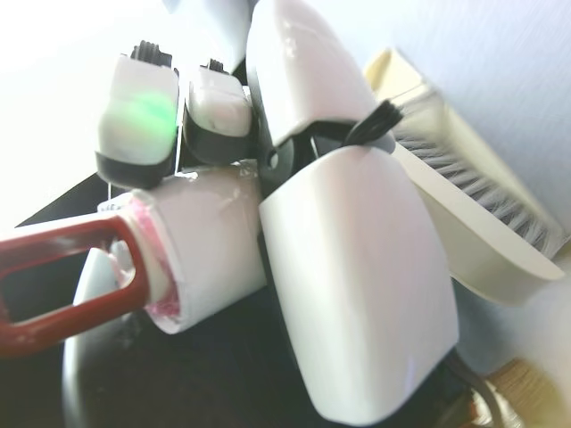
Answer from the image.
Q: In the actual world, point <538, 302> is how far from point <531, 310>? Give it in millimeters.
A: 20 mm
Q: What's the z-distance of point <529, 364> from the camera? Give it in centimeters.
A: 27.9 cm
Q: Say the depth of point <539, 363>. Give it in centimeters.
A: 27.1 cm
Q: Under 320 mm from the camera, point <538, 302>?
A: yes
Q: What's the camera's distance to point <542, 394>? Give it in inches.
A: 10.3 in
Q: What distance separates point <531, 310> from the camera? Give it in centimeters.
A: 23.7 cm
